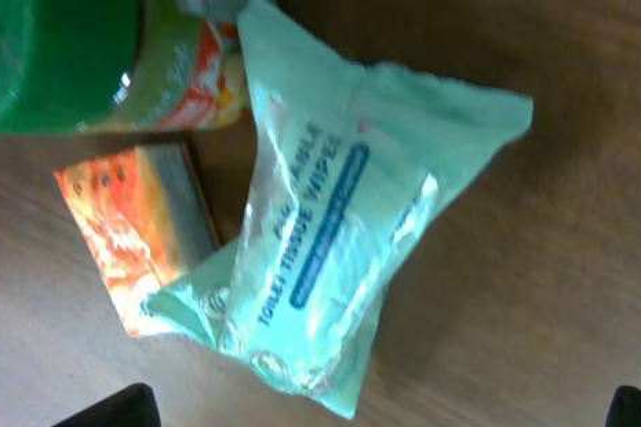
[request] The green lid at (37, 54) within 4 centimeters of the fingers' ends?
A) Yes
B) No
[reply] B)
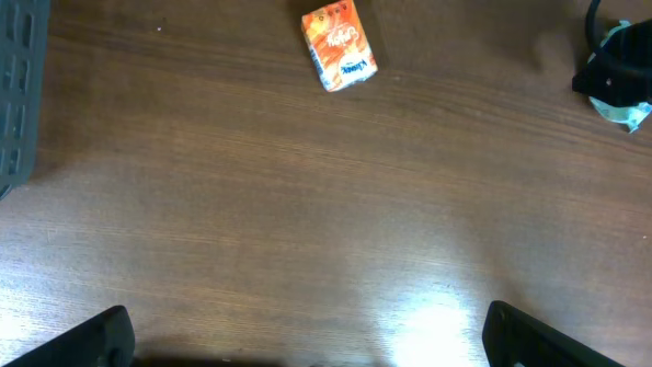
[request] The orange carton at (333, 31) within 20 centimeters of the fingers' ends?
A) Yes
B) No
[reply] B)
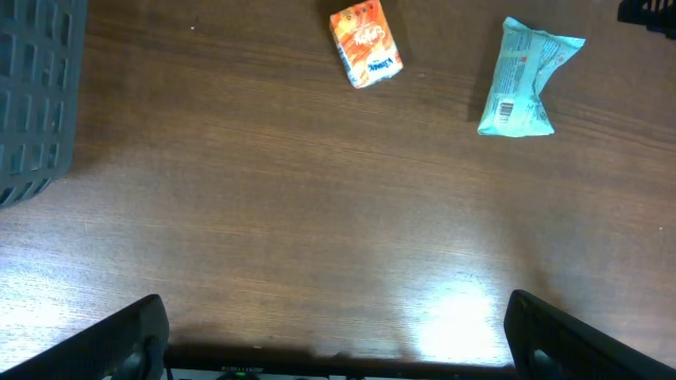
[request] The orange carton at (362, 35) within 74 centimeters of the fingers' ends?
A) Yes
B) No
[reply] A)
